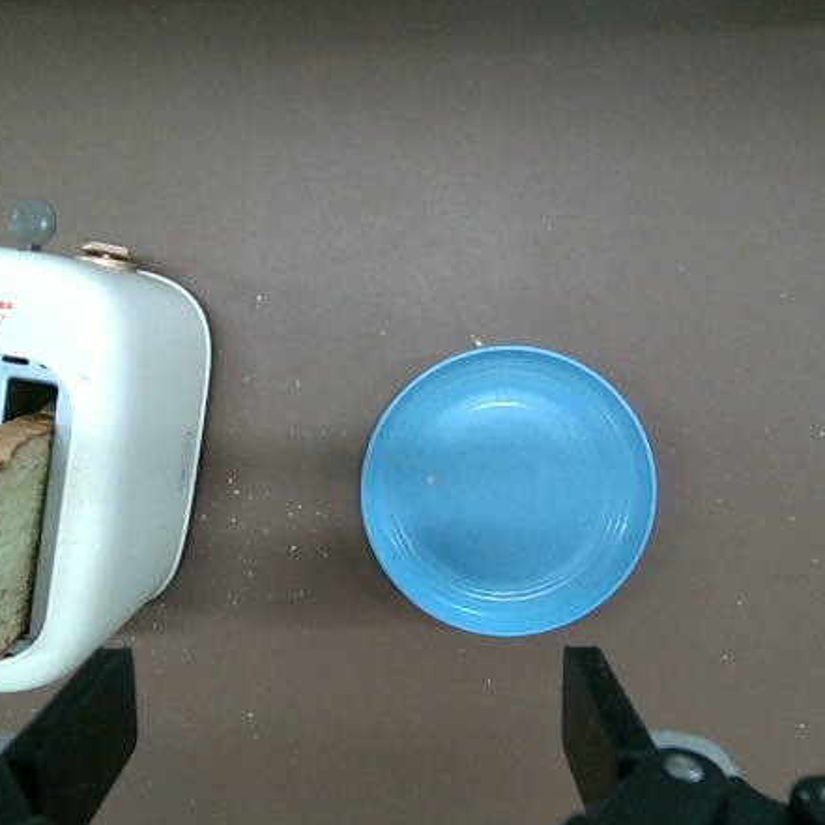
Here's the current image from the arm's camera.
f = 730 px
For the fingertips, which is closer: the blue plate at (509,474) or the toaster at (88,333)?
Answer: the toaster
